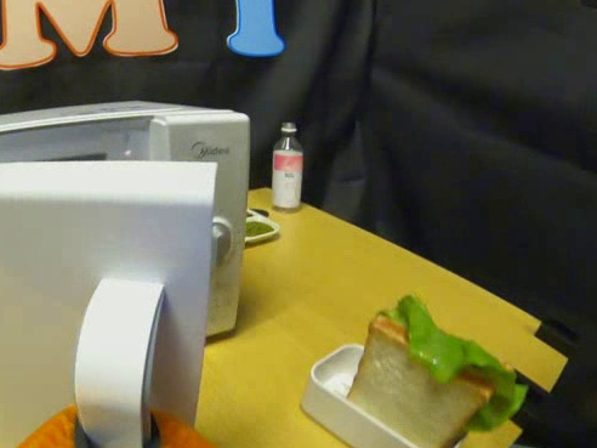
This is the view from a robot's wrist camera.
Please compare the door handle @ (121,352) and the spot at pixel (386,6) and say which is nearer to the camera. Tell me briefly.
It's the door handle @ (121,352).

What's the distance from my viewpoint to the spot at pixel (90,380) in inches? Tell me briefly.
Somewhere near 3.4 inches.

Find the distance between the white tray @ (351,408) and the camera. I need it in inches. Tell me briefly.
Its depth is about 9.8 inches.

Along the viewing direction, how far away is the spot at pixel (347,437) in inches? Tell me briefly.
Somewhere near 10.2 inches.

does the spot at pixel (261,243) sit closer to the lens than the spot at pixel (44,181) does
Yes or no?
No.

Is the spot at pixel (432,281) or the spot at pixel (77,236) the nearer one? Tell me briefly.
The spot at pixel (77,236), I think.

